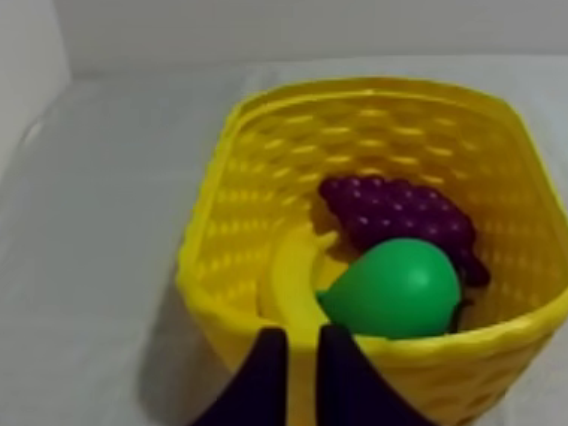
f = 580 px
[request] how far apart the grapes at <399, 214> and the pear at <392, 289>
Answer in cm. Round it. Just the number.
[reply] 8
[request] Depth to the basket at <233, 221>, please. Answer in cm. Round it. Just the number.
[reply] 35
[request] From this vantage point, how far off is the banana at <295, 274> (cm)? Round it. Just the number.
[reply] 37
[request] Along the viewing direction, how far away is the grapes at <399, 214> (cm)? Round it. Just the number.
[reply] 37
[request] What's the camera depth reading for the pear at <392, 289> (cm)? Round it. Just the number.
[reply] 30
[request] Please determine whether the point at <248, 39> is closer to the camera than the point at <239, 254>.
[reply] No
